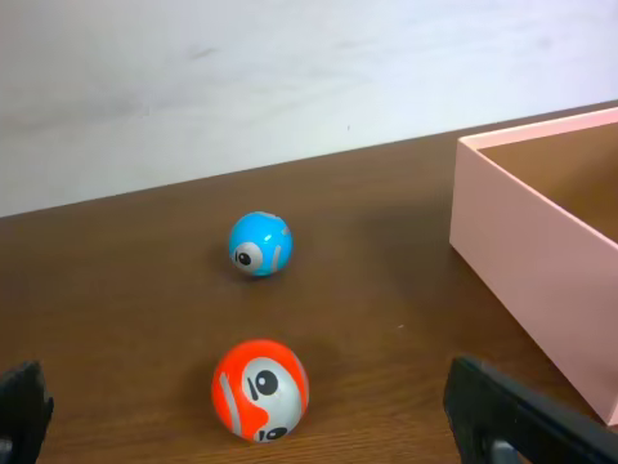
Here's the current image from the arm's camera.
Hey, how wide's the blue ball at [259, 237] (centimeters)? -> 5.8
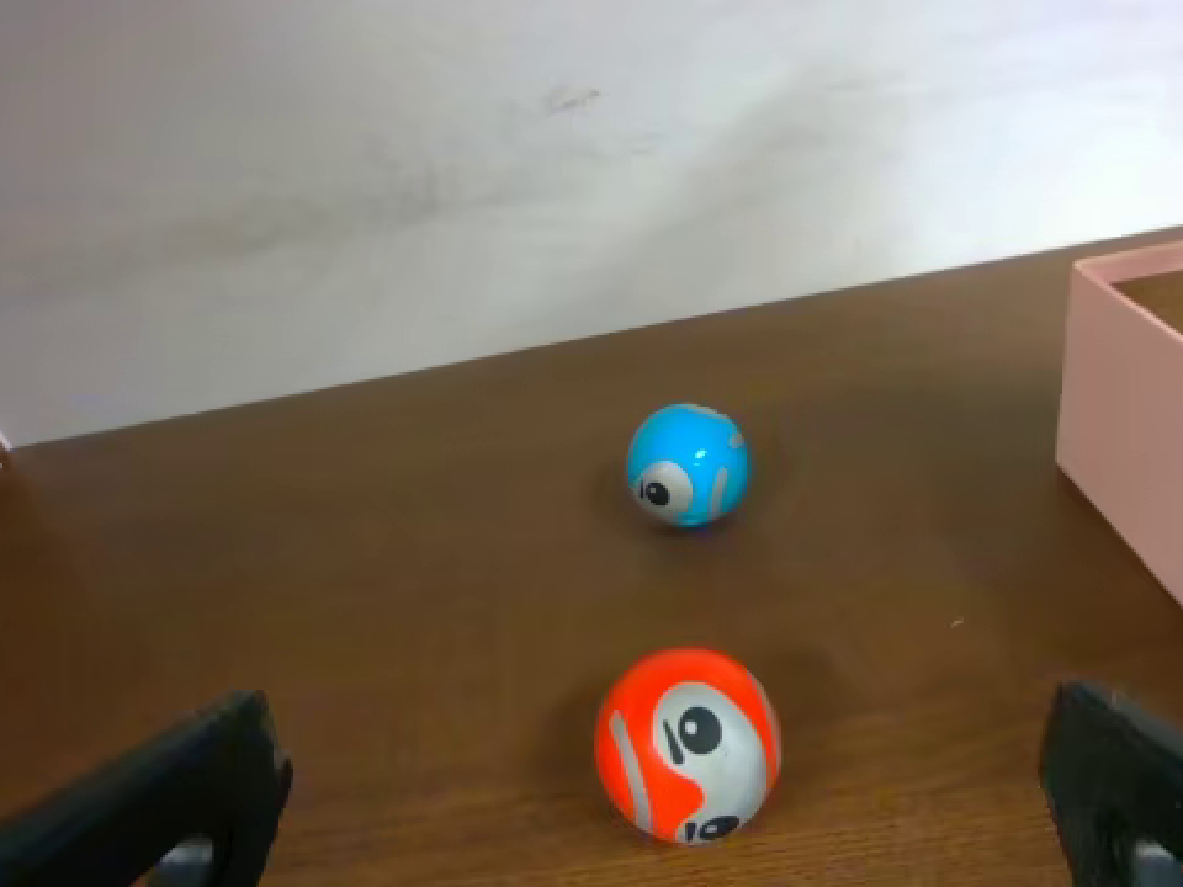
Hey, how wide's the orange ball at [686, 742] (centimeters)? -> 5.5
